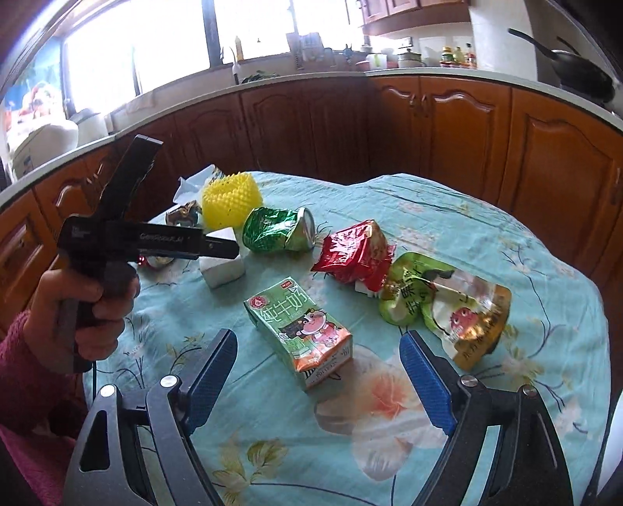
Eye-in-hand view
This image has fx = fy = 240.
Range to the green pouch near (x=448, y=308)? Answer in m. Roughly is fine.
0.17 m.

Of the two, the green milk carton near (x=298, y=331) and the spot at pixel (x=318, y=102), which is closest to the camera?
The green milk carton near (x=298, y=331).

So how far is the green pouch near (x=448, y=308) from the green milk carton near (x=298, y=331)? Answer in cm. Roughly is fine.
12 cm.

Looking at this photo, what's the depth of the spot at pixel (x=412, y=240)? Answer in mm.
282 mm.

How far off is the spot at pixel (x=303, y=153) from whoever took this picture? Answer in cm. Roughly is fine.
125 cm.

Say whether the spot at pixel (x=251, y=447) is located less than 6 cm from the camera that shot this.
No.

